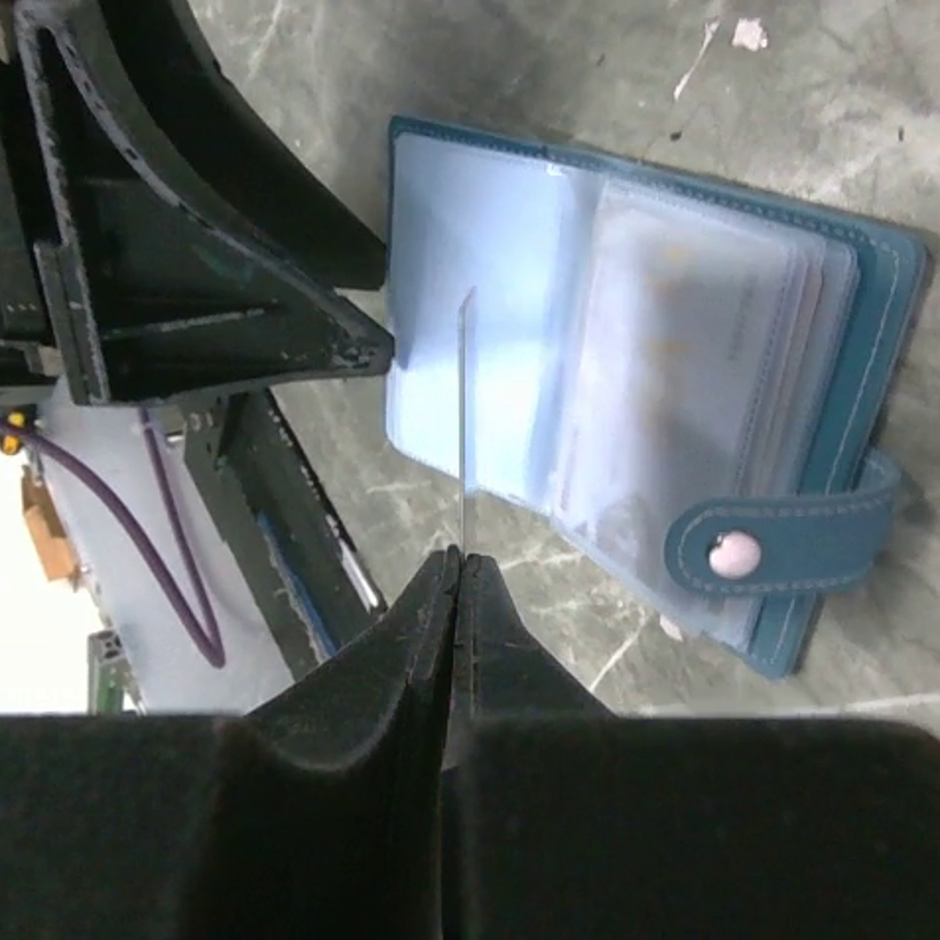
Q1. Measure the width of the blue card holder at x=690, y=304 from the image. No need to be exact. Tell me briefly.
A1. That'd be about 10 cm.

